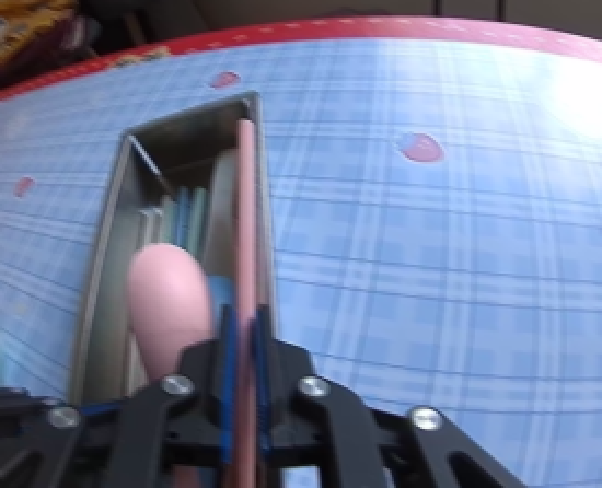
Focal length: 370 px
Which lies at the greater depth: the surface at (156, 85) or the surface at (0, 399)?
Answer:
surface at (156, 85)
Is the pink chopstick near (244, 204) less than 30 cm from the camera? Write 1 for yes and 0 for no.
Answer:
1
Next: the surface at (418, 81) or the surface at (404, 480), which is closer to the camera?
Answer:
surface at (404, 480)
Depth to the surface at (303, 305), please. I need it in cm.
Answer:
17.8
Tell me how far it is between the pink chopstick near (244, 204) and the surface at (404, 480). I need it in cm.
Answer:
11.6
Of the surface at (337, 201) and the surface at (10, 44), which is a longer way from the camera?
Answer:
surface at (10, 44)
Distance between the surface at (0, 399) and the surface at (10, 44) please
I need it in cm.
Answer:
86.0
